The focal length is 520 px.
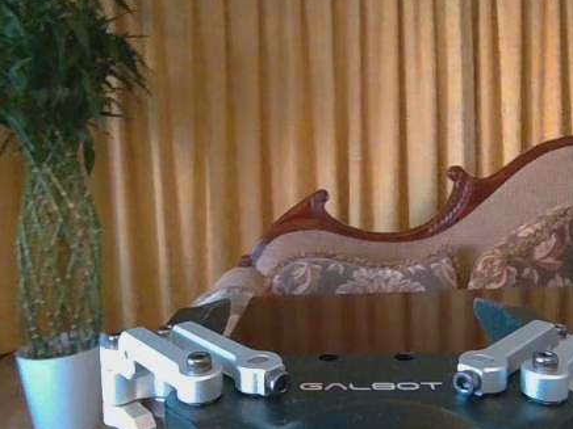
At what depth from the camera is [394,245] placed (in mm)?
2075

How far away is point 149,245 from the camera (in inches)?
107.98

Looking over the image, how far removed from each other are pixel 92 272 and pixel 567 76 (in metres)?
2.416

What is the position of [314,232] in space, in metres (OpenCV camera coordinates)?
(0.117, 0.073, 2.100)

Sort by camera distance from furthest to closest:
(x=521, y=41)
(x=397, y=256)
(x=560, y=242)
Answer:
(x=521, y=41)
(x=397, y=256)
(x=560, y=242)

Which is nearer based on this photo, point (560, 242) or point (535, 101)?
point (560, 242)

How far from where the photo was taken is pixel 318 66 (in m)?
2.565

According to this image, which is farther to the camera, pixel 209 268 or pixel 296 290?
pixel 209 268

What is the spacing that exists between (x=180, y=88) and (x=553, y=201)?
1.821 metres

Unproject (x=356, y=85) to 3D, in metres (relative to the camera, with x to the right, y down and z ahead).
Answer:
(0.355, -0.650, 2.562)

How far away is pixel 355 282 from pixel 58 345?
1182 mm

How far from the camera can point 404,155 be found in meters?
2.600

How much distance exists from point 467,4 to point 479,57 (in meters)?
0.265

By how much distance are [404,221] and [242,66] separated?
1.136 metres

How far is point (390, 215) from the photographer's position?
263.7 cm

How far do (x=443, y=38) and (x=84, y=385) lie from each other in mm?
2218

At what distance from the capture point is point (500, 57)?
2.500 m

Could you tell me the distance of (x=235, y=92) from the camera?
103.08 inches

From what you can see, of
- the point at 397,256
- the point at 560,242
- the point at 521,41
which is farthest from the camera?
the point at 521,41

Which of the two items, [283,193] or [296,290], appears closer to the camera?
[296,290]

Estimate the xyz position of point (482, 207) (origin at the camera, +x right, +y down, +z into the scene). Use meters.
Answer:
(0.803, -0.027, 2.058)

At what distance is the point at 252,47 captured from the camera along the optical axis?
2581 millimetres

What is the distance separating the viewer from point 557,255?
1.776m
